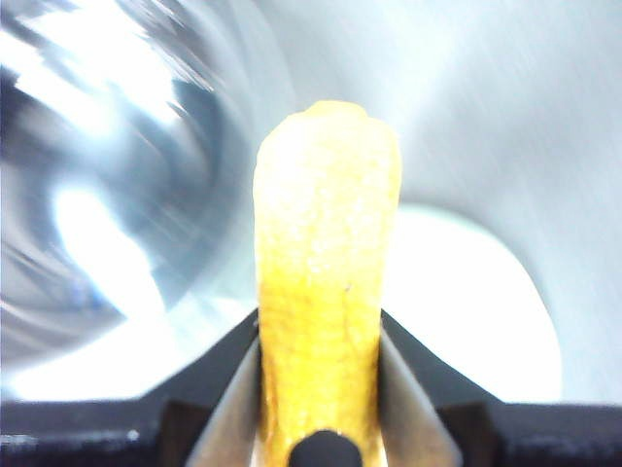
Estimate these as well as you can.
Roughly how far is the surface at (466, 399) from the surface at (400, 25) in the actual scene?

About 32 cm apart.

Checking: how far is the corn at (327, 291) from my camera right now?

Looks like 10 cm.

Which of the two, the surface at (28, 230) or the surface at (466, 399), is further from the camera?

That's the surface at (28, 230).

